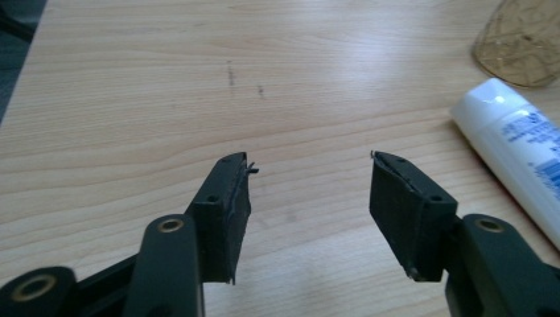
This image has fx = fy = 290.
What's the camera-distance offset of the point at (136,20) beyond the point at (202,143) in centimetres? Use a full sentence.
The range offset of the point at (136,20) beyond the point at (202,143) is 7.1 cm.

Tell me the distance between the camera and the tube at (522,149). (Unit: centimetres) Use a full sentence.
The picture puts the tube at (522,149) at a depth of 16.6 cm.

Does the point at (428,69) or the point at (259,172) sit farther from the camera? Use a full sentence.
Between the point at (428,69) and the point at (259,172), the object deeper in the scene is the point at (428,69).

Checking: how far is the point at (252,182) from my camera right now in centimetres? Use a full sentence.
The point at (252,182) sits 17.3 cm from the camera.

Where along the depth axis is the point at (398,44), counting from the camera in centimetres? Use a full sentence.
The point at (398,44) has a depth from the camera of 26.4 cm.

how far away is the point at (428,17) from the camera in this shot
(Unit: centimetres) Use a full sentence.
Along the camera's viewing axis, the point at (428,17) is 29.4 cm out.

